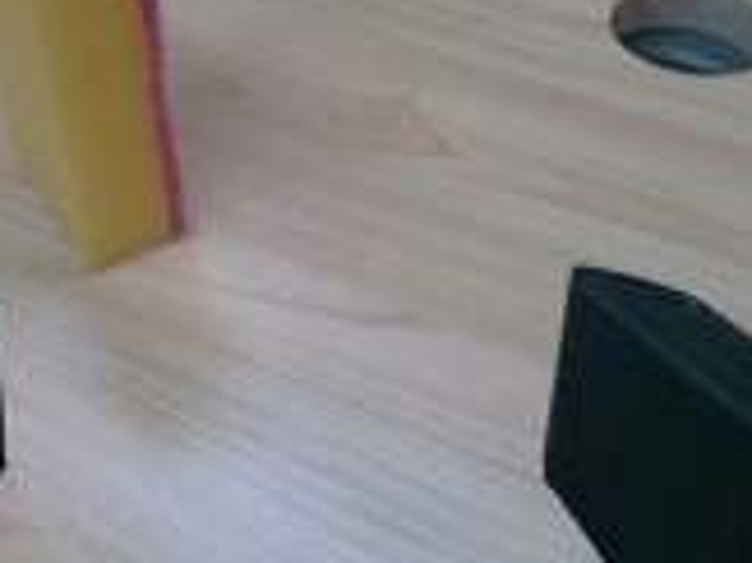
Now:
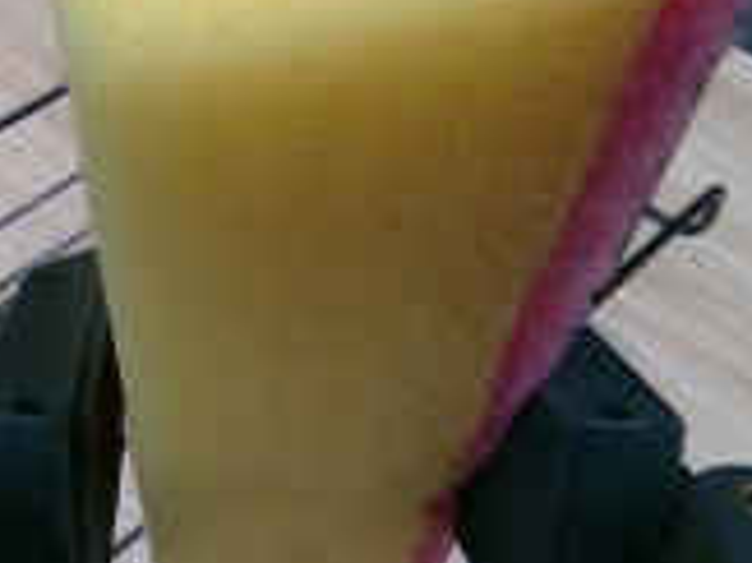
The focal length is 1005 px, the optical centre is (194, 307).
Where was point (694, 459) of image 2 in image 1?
hidden
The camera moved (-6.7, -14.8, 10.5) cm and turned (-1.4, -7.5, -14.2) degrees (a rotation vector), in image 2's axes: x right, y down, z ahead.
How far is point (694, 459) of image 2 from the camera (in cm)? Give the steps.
Match in image 1: hidden, so can't triangulate
Estimated depth ≈ 24.2 cm
